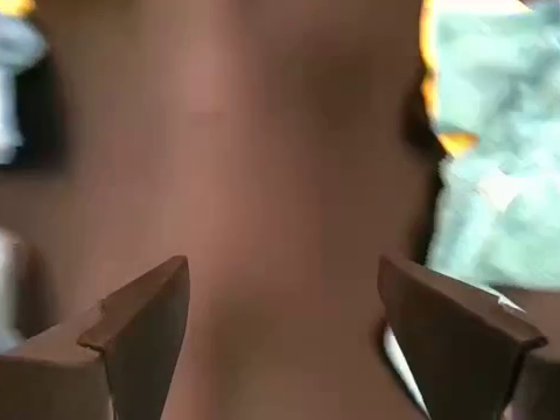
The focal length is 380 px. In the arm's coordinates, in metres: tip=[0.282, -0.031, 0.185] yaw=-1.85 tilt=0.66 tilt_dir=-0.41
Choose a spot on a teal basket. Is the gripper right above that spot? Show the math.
Teal basket: pixel (532, 152)
Spot straight below the gripper: (238, 313)
Error right in the image ≈ 0.212 m
Error up in the image ≈ 0.112 m
Image right, in the arm's axes = (cos(yaw), sin(yaw)) = (cos(-1.85), sin(-1.85)) = (-0.276, -0.961)
Image up, in the arm's axes = (-sin(yaw), cos(yaw)) = (0.961, -0.276)
Move = error right × image right + error up × image up = 0.212 × (-0.276, -0.961) + 0.112 × (0.961, -0.276) = (0.049, -0.235) m
Goal = tip + move = (0.282, -0.031) + (0.049, -0.235) = (0.331, -0.266) m
Distance to move = √(0.049² + (-0.235)²) = 0.240 m
Lined up (within 0.02 m)? 0.240 ≥ 0.02, so no
